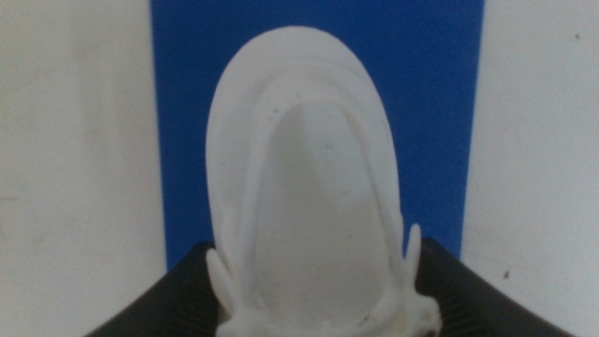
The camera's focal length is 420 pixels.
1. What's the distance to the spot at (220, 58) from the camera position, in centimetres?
Approximately 14.0 cm.
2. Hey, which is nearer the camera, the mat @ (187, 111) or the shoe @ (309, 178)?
The shoe, I think.
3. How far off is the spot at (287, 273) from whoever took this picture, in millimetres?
118 mm, roughly.
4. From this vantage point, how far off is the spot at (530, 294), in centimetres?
Roughly 14.9 cm.
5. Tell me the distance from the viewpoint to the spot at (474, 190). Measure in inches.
That's 5.7 in.
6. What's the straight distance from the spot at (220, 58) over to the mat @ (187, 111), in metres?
About 0.021 m.
